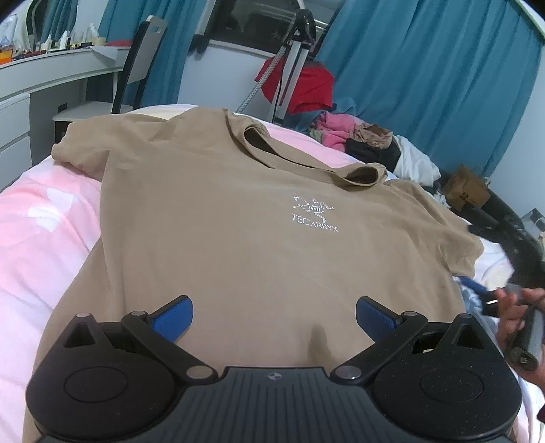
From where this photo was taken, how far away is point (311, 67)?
Point (311, 67) sits about 99.8 cm away.
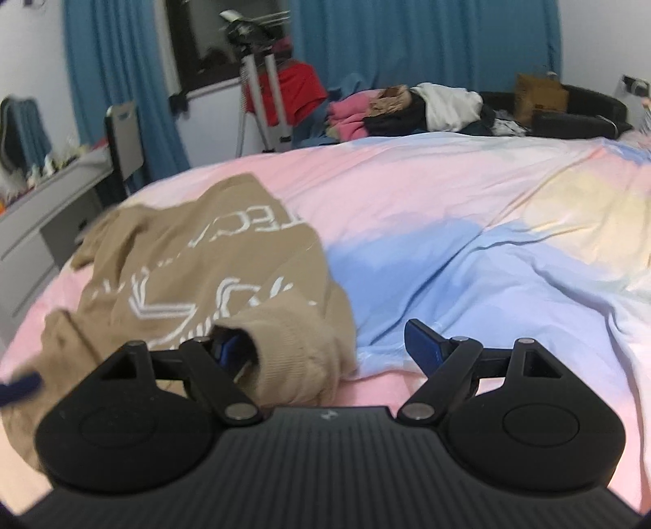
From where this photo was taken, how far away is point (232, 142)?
Point (232, 142) sits about 162.6 cm away.
